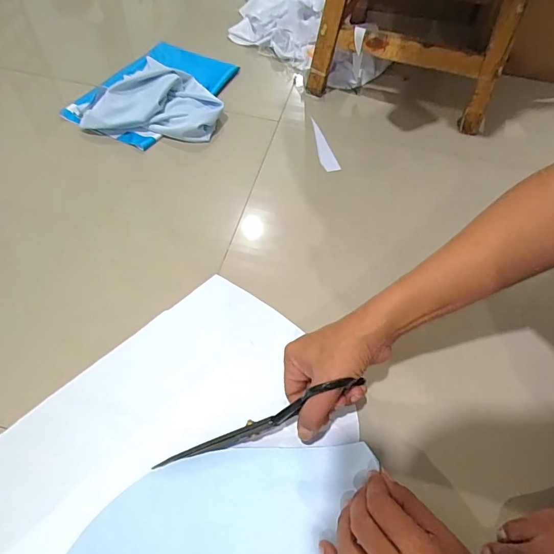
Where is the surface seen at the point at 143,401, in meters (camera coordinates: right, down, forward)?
(-0.145, 0.136, 0.443)

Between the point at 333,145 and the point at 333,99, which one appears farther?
the point at 333,99

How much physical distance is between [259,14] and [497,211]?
0.762 metres

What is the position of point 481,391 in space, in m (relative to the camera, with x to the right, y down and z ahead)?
(0.238, 0.133, 0.472)

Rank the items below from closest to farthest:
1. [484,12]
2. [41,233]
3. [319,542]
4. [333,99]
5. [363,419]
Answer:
[319,542]
[363,419]
[41,233]
[333,99]
[484,12]

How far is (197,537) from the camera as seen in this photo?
383mm

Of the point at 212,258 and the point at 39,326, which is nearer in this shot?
the point at 39,326

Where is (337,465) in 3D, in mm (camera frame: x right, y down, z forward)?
(60, 186, 402)

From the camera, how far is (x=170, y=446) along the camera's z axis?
0.416m

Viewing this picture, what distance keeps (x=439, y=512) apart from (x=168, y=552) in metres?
0.264

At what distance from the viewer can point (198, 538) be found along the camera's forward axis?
1.257 ft

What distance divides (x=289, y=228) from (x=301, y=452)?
31.2 cm

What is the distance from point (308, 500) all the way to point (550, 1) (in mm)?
899

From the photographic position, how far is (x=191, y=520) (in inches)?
15.33

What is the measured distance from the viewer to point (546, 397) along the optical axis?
47.4 cm

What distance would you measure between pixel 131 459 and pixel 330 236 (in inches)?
15.25

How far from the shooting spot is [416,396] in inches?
18.20

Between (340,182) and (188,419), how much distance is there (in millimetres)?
432

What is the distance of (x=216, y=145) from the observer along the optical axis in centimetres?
69.1

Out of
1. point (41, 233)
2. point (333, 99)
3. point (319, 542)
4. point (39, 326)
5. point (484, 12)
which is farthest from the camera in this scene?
point (484, 12)

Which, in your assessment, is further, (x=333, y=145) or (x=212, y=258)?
(x=333, y=145)

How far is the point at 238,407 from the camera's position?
44.6 cm

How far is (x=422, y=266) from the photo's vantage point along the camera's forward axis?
1.273 ft
